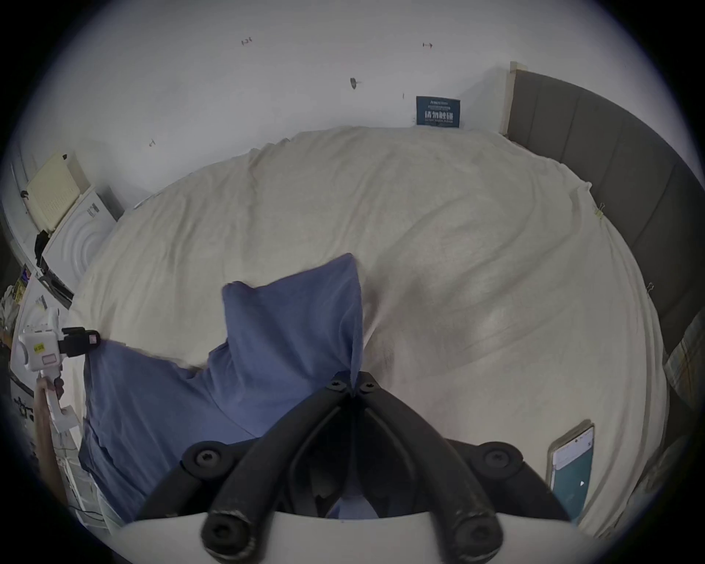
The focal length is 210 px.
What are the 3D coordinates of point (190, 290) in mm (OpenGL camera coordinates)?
(-238, -12, -249)

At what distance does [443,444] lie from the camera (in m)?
0.048

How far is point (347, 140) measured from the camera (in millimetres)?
494

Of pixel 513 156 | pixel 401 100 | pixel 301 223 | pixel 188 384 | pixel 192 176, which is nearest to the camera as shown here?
pixel 188 384

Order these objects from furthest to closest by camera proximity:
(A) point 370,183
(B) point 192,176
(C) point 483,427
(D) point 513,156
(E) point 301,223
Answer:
(B) point 192,176 → (D) point 513,156 → (A) point 370,183 → (E) point 301,223 → (C) point 483,427

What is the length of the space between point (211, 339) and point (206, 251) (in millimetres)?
169

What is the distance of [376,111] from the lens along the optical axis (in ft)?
1.943

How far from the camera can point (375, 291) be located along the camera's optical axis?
8.03 inches

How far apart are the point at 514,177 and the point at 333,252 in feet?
1.357

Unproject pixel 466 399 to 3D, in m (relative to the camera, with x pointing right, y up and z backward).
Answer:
(0.098, -0.101, -0.143)

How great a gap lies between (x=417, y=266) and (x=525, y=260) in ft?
0.481

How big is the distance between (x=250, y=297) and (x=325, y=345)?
10.4 centimetres

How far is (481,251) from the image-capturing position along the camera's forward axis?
0.218 m

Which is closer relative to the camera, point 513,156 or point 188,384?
point 188,384

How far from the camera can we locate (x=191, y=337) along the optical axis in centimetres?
20.5

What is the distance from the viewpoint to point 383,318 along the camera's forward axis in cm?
18.8

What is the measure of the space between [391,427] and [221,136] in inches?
40.28

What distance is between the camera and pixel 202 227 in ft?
1.112

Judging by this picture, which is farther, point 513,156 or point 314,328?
point 513,156

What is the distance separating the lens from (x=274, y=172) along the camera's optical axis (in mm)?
419

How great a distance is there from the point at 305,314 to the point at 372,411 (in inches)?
5.20

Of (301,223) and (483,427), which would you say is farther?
(301,223)

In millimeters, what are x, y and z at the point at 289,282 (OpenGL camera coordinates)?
(-68, 0, -222)
